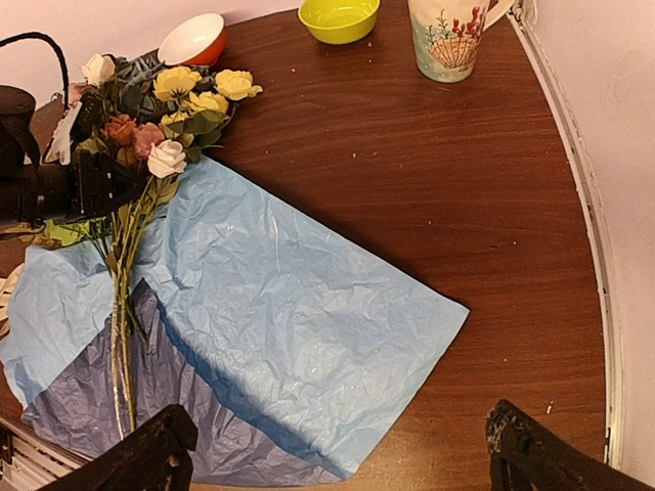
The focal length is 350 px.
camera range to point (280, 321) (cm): 33.3
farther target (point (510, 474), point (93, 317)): point (93, 317)
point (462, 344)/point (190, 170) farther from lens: point (190, 170)
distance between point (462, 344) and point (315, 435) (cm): 16.1
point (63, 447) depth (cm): 33.0
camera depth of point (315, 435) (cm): 29.0
